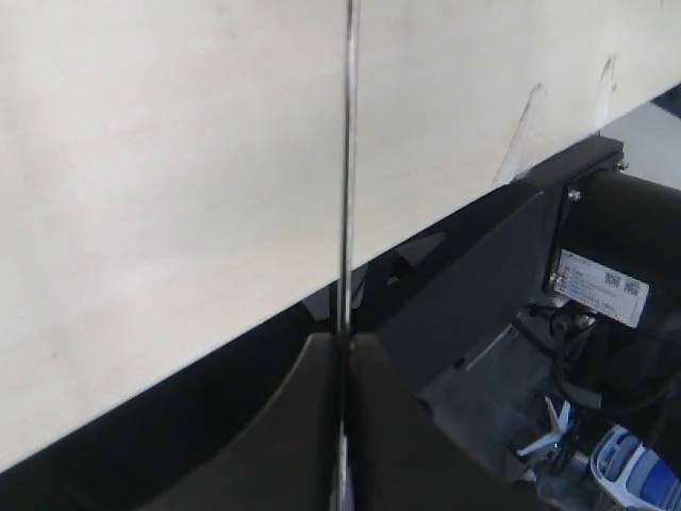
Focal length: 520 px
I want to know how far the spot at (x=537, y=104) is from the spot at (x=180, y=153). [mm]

241

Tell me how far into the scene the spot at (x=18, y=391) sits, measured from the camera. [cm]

16.1

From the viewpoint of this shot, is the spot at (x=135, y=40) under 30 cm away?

Yes

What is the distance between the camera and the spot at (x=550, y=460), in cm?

313.6

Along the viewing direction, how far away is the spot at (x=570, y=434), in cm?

305.9

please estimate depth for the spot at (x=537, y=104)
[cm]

32.8

